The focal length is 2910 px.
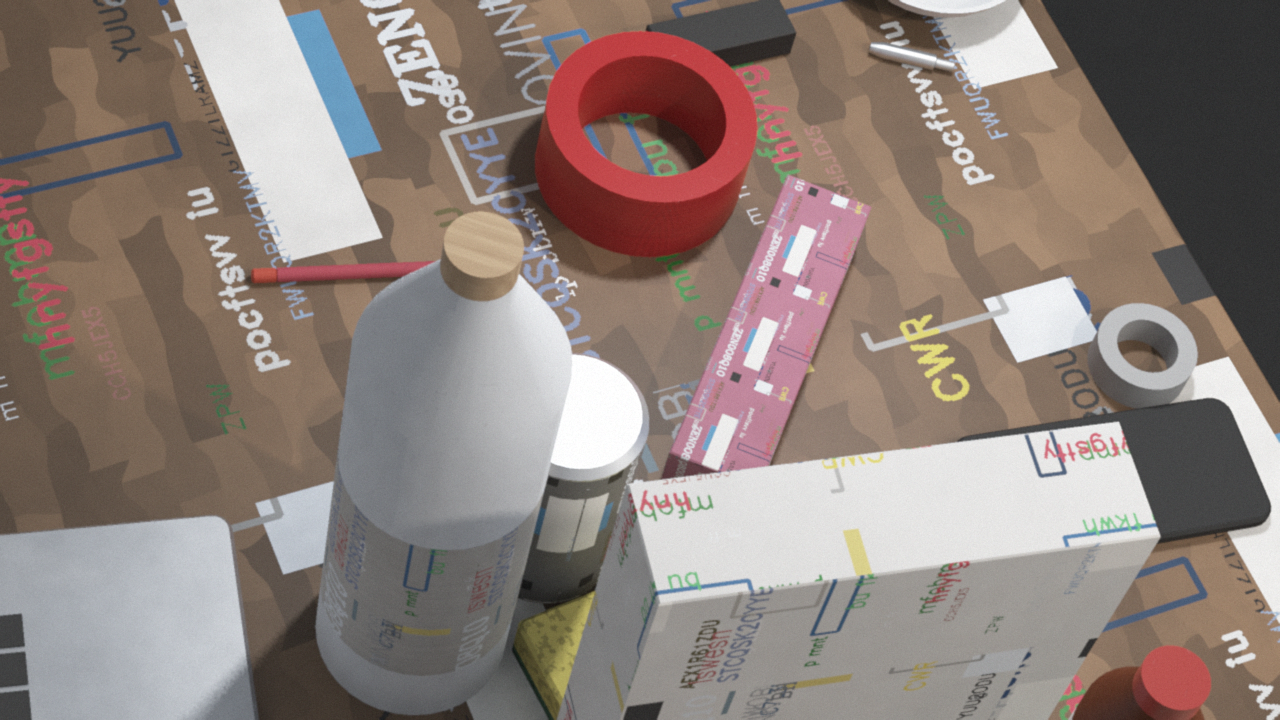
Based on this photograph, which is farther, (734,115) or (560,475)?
(734,115)

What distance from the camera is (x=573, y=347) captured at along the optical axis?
143.9 cm

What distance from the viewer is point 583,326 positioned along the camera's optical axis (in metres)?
1.447

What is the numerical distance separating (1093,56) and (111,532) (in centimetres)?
135.1

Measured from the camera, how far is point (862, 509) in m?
1.066

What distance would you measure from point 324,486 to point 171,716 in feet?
0.473

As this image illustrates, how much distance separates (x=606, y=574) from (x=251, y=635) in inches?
11.06

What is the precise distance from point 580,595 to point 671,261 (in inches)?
7.99

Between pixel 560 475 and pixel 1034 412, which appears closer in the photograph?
pixel 560 475

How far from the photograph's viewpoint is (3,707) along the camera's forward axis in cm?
127.6

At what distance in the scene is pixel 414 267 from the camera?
1.442 m

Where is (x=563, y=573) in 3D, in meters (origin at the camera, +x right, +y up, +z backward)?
(-0.035, -0.098, -1.331)

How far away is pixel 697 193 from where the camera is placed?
144.2 cm

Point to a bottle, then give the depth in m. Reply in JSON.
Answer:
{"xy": [440, 473], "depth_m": 1.138}

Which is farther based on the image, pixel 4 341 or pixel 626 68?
pixel 626 68

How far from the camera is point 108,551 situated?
1.326 m

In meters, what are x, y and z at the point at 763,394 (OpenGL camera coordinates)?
(0.059, -0.017, -1.398)

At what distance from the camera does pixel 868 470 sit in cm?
107.6
